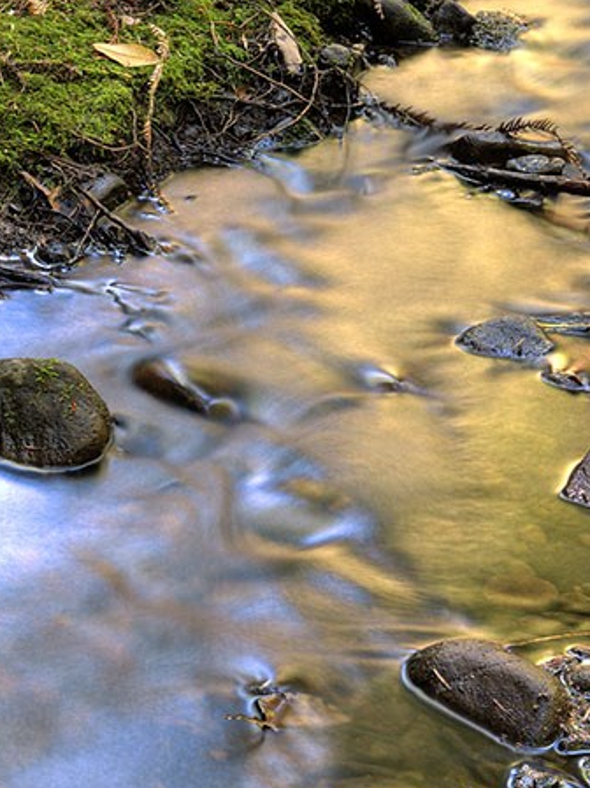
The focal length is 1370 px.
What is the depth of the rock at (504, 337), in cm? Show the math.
Endpoints: (456, 336), (552, 349)
Physical span ≈ 30.2 cm
Span in pixels = √((552 − 456)² + (349 − 336)²) = 97 px
Depth = focal length × physical span ÷ span in pixels = 1370 × 30.2 ÷ 97 = 426.5 cm
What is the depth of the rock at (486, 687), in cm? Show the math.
Endpoints: (415, 651), (560, 732)
Physical span ≈ 36.3 cm
Span in pixels = √((560 − 415)² + (732 − 651)²) = 166 px
Depth = focal length × physical span ÷ span in pixels = 1370 × 36.3 ÷ 166 = 299.6 cm
